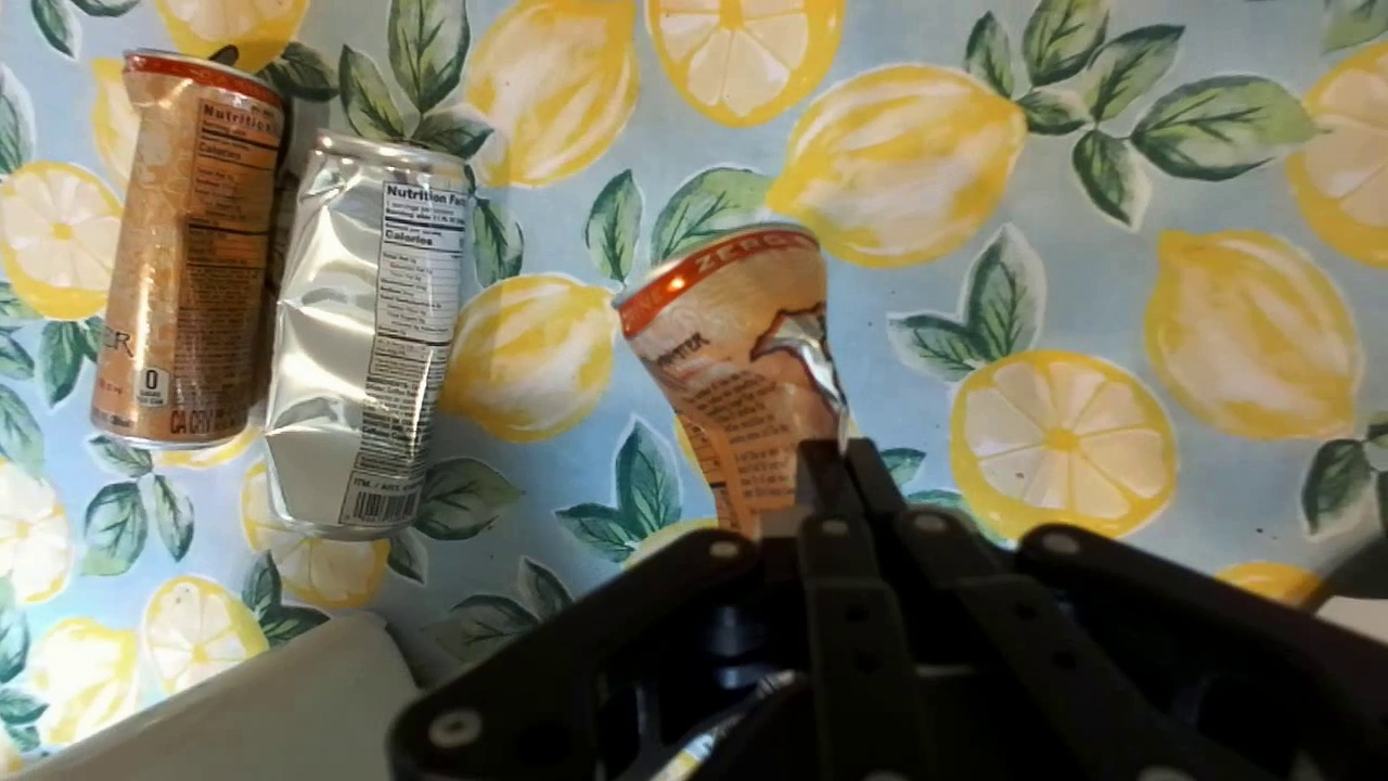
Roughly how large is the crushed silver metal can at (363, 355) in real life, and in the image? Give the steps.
Actual size ≈ 15.3 cm
Endpoints: (335, 538), (396, 145)
Apparent size = √((396 - 335)² + (538 - 145)²) = 398 px
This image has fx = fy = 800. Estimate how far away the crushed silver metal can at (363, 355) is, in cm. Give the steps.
Depth = focal length × actual size / apparent size = 800 × 15.3 / 398 = 30.8 cm
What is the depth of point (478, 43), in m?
0.325
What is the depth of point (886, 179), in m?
0.296
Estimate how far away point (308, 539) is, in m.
0.379
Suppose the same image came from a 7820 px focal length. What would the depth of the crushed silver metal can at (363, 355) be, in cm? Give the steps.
Depth = focal length × actual size / apparent size = 7820 × 15.3 / 398 = 300.6 cm
